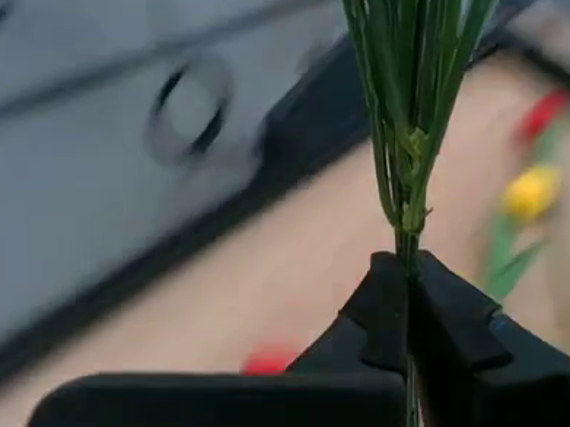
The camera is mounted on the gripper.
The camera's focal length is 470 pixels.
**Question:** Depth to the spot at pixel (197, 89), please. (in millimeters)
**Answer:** It's roughly 1749 millimeters from the lens.

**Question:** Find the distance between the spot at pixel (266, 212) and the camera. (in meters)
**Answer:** Approximately 0.372 meters.

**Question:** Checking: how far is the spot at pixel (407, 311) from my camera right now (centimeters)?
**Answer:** 7.8 centimeters.

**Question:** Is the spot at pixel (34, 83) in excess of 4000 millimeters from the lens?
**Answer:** Nope.

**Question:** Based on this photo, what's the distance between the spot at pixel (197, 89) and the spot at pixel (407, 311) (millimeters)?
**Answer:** I'd say 1764 millimeters.

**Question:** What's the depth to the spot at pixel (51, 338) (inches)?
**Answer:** About 11.4 inches from the camera.

